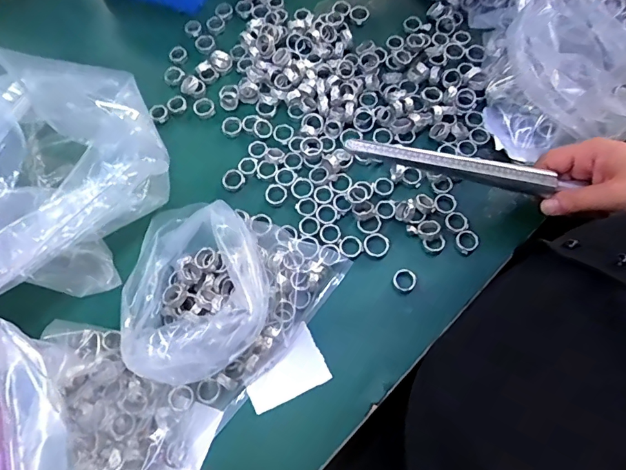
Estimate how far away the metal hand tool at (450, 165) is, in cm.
34.9
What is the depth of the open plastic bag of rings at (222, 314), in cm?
36.7
